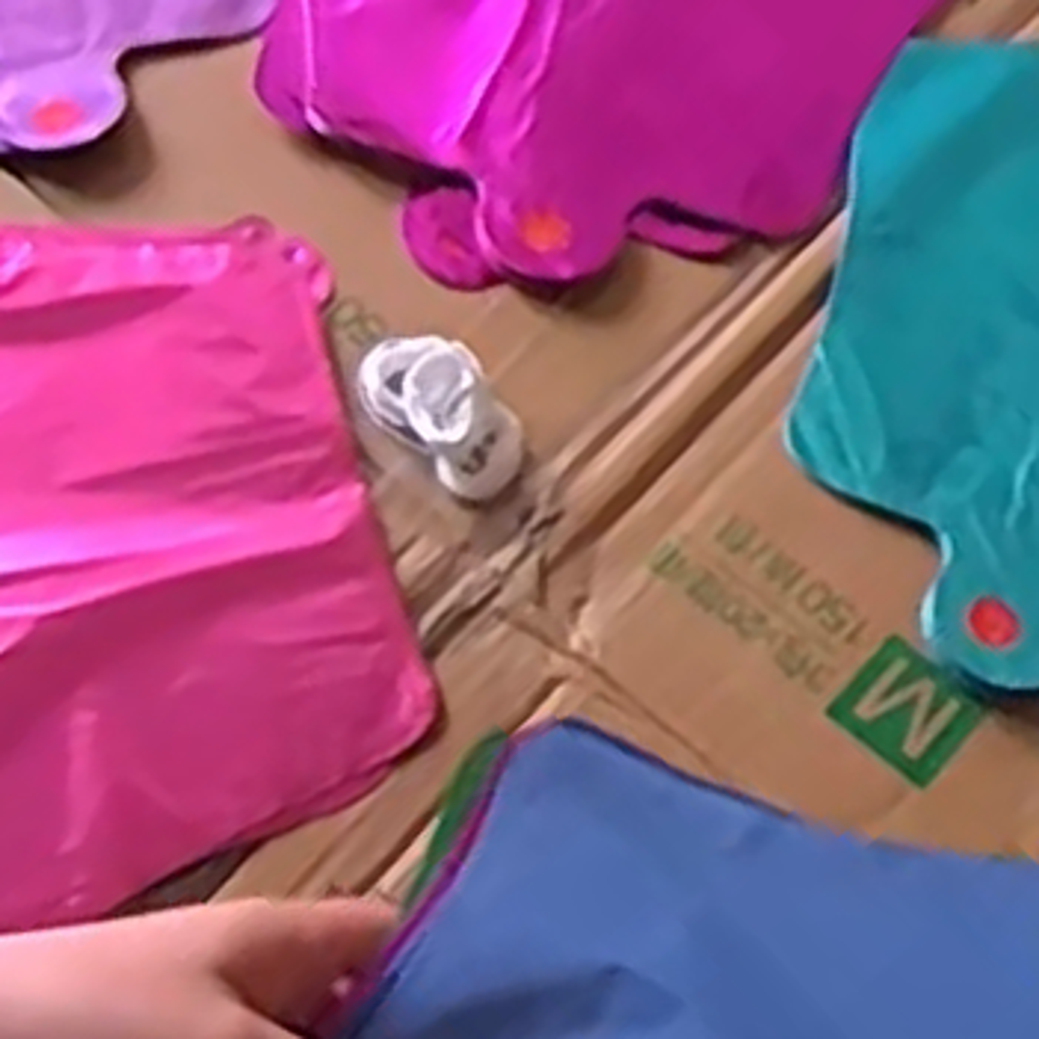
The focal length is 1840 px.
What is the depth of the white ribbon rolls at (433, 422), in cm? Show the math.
Edges: (373, 345), (518, 477)
True span ≈ 5.5 cm
Span in pixels = √((518 − 373)² + (477 − 345)²) = 196 px
Distance = focal length × true span ÷ span in pixels = 1840 × 5.5 ÷ 196 = 51.6 cm
